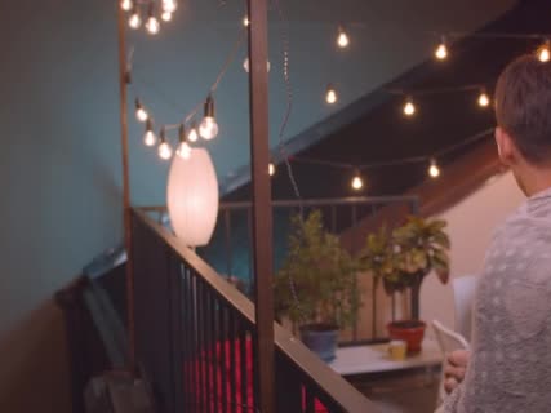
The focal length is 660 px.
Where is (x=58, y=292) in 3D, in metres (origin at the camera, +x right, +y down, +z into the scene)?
(-1.58, 0.63, 4.96)

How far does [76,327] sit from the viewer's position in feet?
16.0

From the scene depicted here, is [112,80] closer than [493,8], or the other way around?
[112,80]

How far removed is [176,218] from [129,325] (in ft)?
2.95

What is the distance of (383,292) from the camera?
485 cm

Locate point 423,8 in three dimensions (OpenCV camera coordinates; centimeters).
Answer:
(130, -173, 571)

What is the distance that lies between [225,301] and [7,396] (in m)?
3.81

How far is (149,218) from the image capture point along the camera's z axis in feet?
11.1

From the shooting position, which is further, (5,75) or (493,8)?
(493,8)

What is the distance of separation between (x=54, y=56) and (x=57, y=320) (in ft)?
6.33

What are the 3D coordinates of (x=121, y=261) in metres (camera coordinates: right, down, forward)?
(-1.14, 0.41, 5.02)

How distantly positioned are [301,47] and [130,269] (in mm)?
2336

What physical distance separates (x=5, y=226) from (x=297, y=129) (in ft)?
7.56

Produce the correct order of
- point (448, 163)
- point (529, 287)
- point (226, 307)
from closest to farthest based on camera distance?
point (529, 287) < point (226, 307) < point (448, 163)

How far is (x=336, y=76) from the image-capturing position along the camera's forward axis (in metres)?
5.46

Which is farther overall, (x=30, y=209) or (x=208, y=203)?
(x=30, y=209)

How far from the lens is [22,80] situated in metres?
4.84

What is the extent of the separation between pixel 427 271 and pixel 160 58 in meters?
2.56

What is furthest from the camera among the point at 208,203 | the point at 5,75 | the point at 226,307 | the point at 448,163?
the point at 448,163

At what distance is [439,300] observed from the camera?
193 inches

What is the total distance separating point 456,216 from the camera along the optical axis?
4923 millimetres

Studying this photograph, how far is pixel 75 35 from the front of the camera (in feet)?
16.2

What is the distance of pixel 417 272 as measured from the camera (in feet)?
13.6
